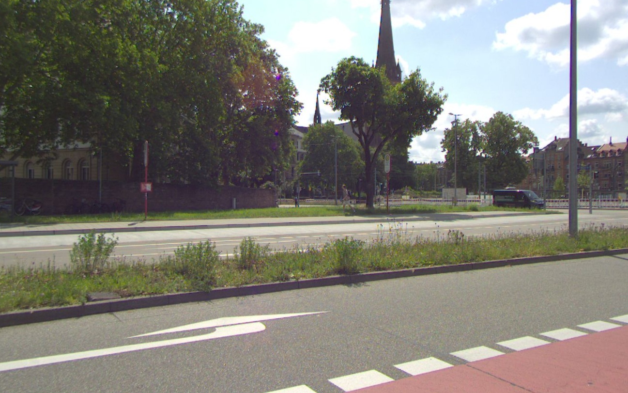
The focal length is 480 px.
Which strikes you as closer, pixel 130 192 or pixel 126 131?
pixel 126 131

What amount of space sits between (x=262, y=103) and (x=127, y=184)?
16.2 meters

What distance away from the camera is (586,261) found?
10.3 metres

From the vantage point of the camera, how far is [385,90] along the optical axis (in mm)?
33585

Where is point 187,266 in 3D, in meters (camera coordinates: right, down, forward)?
(-1.87, 0.98, 6.89)

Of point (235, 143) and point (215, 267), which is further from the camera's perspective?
point (235, 143)

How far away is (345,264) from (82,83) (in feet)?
80.6

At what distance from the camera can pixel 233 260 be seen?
26.6ft

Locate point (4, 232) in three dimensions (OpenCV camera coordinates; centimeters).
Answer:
(-1094, 123, 1600)

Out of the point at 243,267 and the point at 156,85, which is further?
the point at 156,85

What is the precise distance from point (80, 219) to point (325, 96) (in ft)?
66.5

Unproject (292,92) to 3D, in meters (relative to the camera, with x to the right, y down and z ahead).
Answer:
(-2.25, -9.90, 47.14)

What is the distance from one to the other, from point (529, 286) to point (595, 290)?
884 millimetres

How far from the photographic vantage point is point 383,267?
8.22 m

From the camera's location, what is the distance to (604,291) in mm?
7477

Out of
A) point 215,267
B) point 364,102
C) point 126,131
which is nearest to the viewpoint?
point 215,267

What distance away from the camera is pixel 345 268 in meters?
7.86

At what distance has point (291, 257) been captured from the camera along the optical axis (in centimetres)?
837

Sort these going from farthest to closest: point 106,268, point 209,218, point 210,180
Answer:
point 210,180 → point 209,218 → point 106,268

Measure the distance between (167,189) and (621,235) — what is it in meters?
33.2

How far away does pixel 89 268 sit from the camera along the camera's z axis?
6784 mm

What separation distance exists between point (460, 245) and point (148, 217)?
15647mm

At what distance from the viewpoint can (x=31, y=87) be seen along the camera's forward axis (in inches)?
945
